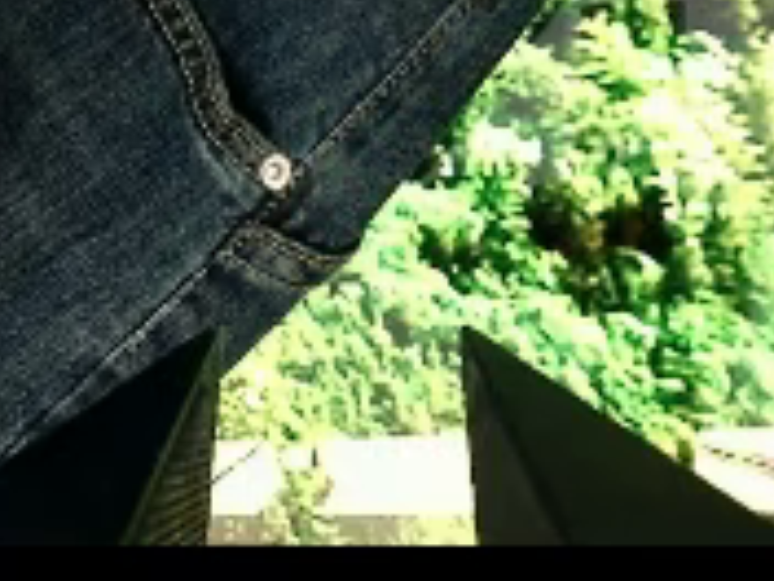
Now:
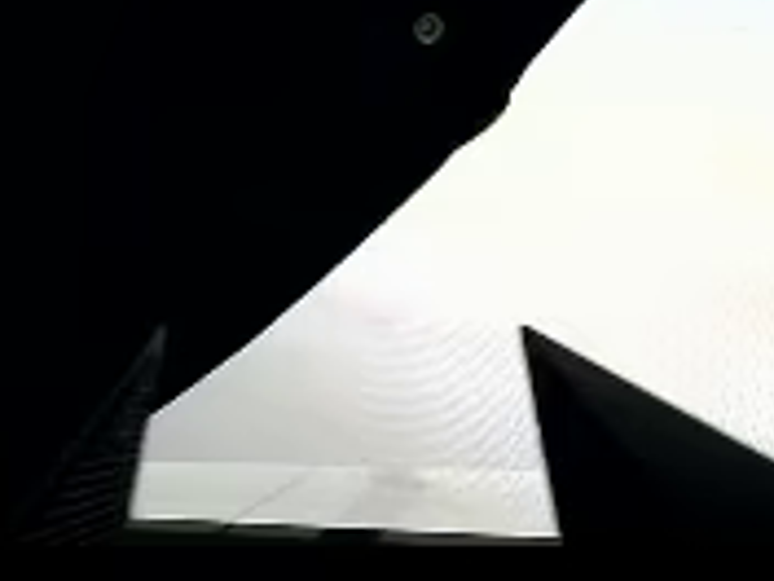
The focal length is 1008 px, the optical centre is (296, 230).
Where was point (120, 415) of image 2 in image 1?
on the gripper
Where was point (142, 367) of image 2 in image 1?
on the gripper
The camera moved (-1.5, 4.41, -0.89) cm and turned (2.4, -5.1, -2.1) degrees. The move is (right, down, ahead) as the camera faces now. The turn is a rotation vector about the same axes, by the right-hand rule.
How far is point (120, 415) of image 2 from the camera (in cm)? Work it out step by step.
In image 1: it moves with the camera, so can't triangulate
Depth by eye ≈ 15.1 cm
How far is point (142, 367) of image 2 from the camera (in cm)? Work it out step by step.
In image 1: it moves with the camera, so can't triangulate
Depth by eye ≈ 16.5 cm
